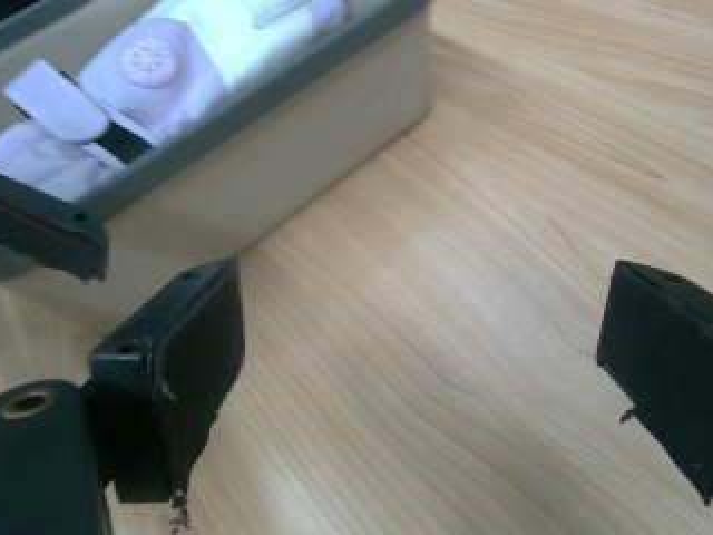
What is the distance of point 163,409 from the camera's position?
67 millimetres

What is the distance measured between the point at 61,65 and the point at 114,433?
13.05 inches

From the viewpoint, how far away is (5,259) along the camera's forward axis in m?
0.185

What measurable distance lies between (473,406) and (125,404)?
163 mm

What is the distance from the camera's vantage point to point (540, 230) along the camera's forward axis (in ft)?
0.788

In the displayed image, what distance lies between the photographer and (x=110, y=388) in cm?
6.6

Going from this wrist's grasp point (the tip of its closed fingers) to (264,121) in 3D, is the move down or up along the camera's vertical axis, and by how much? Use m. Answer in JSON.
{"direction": "up", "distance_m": 0.074}

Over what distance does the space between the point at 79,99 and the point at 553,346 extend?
0.849 feet

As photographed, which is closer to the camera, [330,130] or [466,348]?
[466,348]

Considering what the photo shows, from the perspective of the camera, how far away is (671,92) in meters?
0.270

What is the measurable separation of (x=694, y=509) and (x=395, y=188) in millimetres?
196

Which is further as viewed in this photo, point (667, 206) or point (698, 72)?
point (698, 72)

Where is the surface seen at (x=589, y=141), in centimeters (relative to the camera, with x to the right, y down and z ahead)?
(13.0, -7.0, 26.4)

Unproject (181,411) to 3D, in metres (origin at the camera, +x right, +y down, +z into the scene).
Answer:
(-0.026, 0.021, 0.072)

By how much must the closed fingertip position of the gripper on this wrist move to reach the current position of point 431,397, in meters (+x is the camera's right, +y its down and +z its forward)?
(0.020, 0.048, 0.096)

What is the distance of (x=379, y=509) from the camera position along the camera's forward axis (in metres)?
0.189

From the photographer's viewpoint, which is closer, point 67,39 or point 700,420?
point 700,420

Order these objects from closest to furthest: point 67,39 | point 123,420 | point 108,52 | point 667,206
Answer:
point 123,420, point 667,206, point 108,52, point 67,39

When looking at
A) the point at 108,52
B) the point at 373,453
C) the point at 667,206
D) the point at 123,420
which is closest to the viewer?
the point at 123,420

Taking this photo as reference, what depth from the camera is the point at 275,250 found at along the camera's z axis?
0.269 m

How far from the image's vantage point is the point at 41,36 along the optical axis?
0.998ft

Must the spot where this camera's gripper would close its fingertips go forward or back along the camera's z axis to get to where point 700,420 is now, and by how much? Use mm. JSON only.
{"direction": "back", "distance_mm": 40}

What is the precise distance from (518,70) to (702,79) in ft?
0.342

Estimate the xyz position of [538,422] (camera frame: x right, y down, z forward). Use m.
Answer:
(0.074, 0.063, 0.193)

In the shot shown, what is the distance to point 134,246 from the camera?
0.218 meters

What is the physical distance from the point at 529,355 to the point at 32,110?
0.883 ft

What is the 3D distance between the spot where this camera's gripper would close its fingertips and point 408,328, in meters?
0.118
